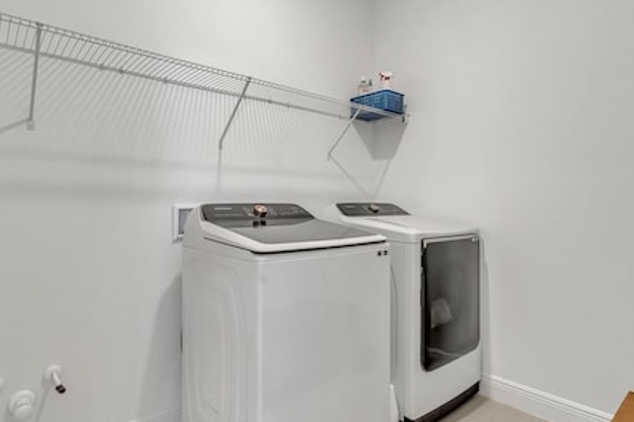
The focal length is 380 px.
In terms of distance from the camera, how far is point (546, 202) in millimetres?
2028

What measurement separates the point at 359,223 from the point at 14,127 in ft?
5.25

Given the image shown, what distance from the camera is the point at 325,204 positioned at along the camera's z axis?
2.60m

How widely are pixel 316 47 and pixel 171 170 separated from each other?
4.40 feet

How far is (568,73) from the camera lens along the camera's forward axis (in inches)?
76.5

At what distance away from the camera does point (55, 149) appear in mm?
1548

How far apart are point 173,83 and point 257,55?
1.98 ft

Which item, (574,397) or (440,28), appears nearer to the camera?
(574,397)

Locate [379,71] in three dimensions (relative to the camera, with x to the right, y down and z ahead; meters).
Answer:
(0.48, -1.08, 2.89)

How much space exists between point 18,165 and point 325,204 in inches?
66.2

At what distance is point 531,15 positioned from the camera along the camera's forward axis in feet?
6.82

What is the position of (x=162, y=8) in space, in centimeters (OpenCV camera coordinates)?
(-77, -101, 184)

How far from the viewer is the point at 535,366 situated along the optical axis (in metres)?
2.07

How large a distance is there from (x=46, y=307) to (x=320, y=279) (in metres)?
1.14

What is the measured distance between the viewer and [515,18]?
214 centimetres

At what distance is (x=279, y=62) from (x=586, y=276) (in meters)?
2.07

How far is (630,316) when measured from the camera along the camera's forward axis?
1.78 m

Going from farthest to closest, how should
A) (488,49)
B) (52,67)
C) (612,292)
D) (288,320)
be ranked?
1. (488,49)
2. (612,292)
3. (52,67)
4. (288,320)

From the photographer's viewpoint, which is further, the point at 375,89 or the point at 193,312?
the point at 375,89

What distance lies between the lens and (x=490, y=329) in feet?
7.36

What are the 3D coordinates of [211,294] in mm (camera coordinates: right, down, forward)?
(-428, 334, 1519)

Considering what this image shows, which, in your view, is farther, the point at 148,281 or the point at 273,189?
the point at 273,189

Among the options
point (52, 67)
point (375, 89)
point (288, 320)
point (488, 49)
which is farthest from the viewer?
point (375, 89)
